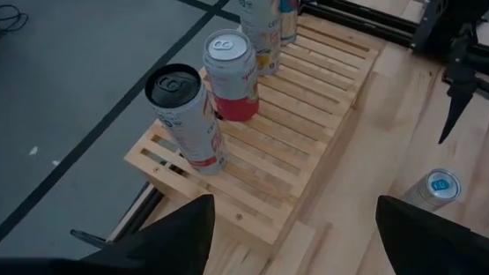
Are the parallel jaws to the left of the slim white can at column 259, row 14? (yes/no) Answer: no
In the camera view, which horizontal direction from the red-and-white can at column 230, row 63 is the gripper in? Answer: right
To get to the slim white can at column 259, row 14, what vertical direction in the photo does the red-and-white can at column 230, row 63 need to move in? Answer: up
